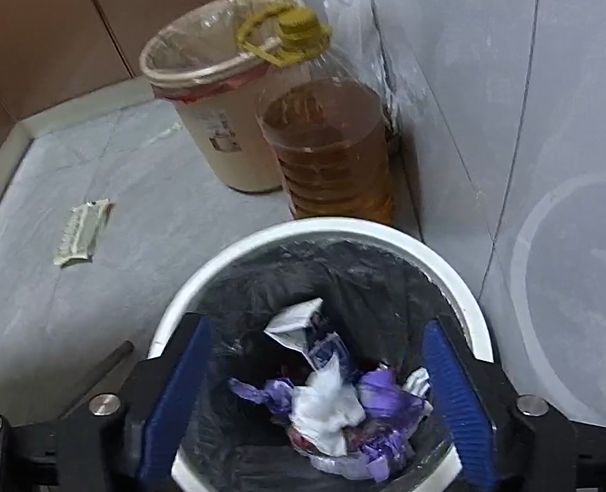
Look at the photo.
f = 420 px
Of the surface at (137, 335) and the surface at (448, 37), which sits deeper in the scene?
The surface at (137, 335).
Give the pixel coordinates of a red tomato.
Not in the image.
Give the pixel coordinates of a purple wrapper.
(387, 401)
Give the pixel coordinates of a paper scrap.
(83, 230)
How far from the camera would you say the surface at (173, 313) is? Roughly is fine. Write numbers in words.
Thirteen inches.
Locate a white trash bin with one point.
(328, 230)
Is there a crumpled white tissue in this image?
Yes.
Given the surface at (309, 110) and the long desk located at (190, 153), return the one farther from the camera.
No long desk in view.
